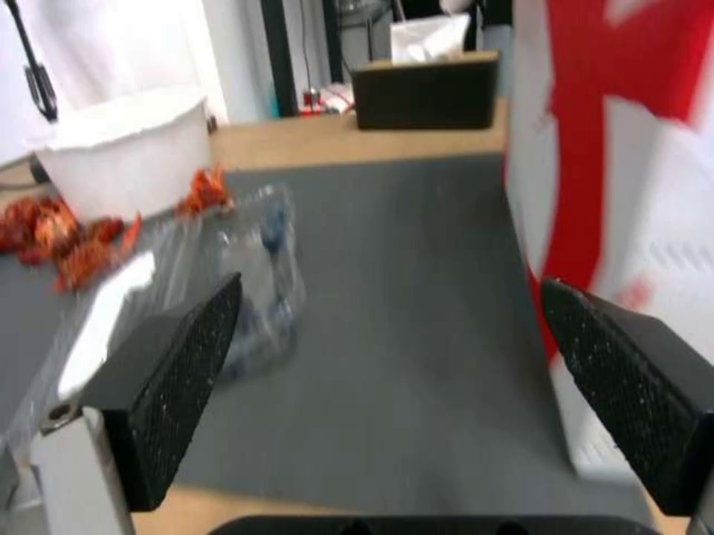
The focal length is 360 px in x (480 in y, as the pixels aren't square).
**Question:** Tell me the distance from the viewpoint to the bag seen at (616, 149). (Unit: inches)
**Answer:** It's roughly 4.9 inches from the lens.

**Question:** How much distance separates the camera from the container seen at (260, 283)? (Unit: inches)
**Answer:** Roughly 12.7 inches.

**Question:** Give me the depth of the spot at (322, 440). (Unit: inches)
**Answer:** It's 8.3 inches away.

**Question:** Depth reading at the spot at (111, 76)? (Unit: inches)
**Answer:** Looks like 31.9 inches.

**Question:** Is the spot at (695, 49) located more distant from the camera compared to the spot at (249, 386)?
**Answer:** No.

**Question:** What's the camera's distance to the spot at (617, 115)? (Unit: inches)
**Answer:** It's 4.9 inches away.

